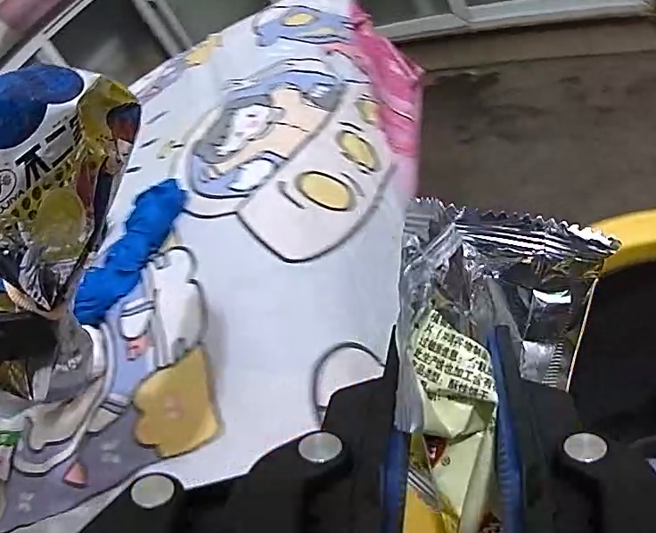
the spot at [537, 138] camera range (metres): 1.077
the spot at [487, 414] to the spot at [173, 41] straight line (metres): 2.176
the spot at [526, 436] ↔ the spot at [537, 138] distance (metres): 1.117
